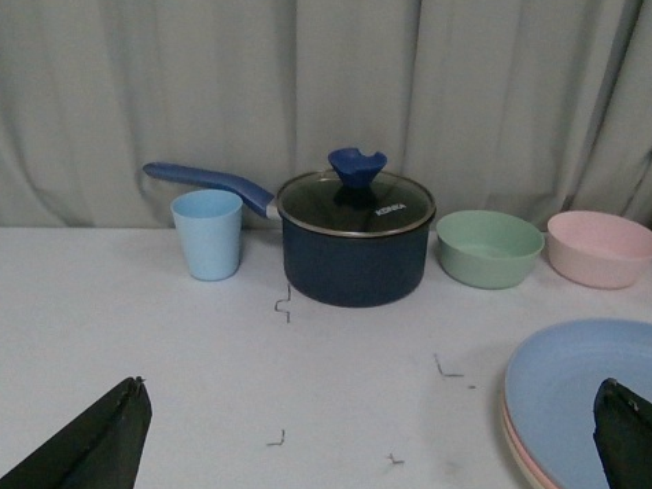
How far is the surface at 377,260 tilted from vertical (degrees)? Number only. 6
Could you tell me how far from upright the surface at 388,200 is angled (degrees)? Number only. 87
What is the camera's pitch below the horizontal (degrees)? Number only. 29
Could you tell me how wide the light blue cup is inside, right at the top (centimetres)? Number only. 6.7
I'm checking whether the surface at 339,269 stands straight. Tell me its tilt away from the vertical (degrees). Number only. 5
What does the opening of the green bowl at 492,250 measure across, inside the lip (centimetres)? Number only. 10.4
